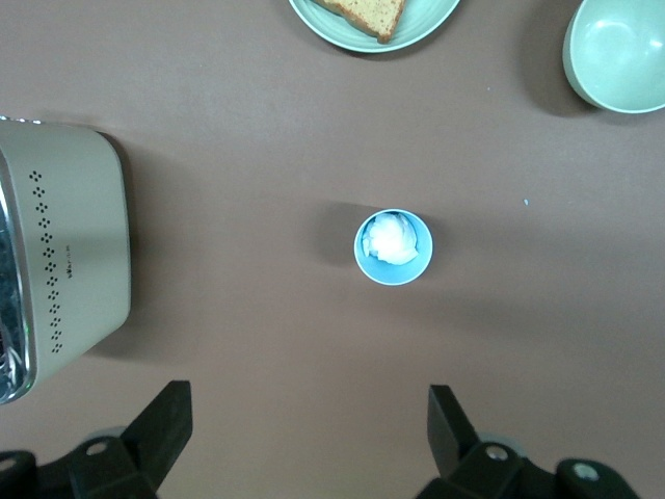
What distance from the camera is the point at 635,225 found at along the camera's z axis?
46.1 centimetres

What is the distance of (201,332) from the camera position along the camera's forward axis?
0.520m

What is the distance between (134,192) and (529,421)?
579 mm

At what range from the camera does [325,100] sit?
447 millimetres

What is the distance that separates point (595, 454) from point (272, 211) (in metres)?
0.530

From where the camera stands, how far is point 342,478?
1.841ft

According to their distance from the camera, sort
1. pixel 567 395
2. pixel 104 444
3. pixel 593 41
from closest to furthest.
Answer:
pixel 104 444 → pixel 593 41 → pixel 567 395

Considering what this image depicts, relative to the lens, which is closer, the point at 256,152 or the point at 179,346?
the point at 256,152

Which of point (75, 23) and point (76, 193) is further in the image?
point (75, 23)

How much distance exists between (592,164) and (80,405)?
0.724m

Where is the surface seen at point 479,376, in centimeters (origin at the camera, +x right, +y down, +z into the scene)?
(18.5, 15.8, 51.5)

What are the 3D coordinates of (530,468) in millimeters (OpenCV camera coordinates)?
(51, 56, 104)

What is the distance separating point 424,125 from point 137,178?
13.43 inches

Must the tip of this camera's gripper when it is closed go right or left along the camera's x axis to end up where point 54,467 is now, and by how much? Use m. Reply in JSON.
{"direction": "left", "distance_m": 0.064}

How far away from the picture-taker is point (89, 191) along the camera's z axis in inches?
15.89

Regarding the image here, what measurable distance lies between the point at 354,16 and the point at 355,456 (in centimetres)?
54.0

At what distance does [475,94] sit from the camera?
438mm

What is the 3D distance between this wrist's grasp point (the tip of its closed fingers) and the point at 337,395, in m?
0.388

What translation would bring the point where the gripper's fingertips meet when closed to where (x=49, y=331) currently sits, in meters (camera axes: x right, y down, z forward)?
(-0.251, 0.008, 0.200)

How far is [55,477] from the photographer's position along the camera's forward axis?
0.101m

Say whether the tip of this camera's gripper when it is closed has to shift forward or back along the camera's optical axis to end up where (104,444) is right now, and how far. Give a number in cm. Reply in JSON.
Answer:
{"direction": "back", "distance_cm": 5.7}

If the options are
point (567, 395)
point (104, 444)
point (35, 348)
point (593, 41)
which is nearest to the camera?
point (104, 444)

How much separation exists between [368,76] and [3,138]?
341mm

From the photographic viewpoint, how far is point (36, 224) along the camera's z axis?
340 millimetres

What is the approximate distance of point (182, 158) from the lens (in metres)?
0.470

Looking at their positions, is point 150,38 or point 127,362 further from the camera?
point 127,362

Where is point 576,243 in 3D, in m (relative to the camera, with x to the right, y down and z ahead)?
(0.282, -0.012, 0.470)
